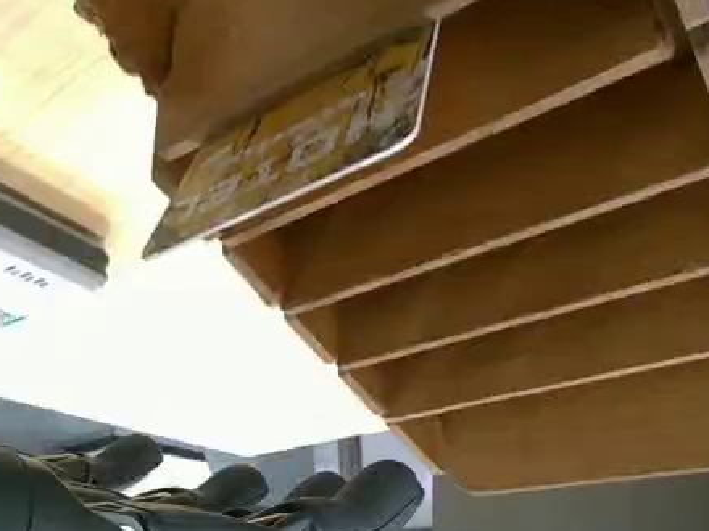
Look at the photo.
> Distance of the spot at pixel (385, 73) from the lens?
It's roughly 117 millimeters from the lens.
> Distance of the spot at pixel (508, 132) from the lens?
It's roughly 163 millimeters from the lens.
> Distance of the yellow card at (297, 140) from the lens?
It's roughly 116 millimeters from the lens.
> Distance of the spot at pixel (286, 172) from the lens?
It's roughly 110 millimeters from the lens.
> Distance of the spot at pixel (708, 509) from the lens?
It's roughly 290 millimeters from the lens.
